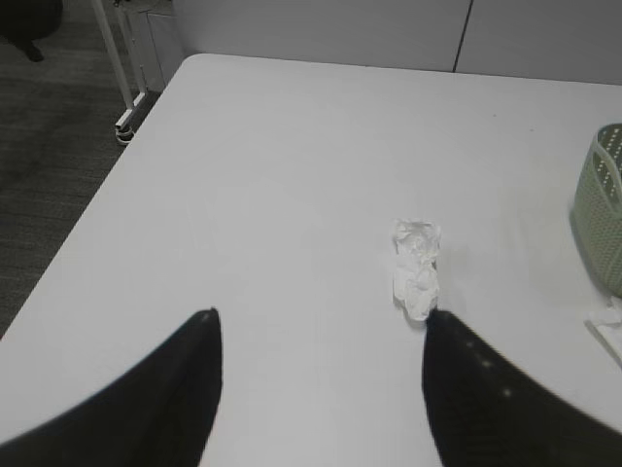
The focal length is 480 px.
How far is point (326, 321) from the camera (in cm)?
40.4
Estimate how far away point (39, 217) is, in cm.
135.3
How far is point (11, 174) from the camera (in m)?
1.474
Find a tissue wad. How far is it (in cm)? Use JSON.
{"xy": [417, 269], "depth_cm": 42.5}
